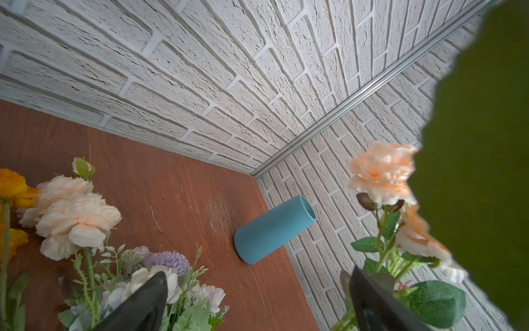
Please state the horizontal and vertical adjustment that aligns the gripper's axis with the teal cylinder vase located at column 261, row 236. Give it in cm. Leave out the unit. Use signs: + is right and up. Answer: (0.9, -25.2)
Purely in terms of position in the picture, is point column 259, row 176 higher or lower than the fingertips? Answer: higher
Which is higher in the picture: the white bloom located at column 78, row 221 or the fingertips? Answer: the white bloom located at column 78, row 221
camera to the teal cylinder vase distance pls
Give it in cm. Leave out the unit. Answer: 46.3
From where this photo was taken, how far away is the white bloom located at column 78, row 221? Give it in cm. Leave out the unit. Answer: 21.7
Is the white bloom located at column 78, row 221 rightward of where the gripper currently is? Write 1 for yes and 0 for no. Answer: 0
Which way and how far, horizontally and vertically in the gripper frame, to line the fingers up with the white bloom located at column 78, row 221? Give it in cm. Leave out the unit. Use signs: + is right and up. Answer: (-21.0, -5.6)
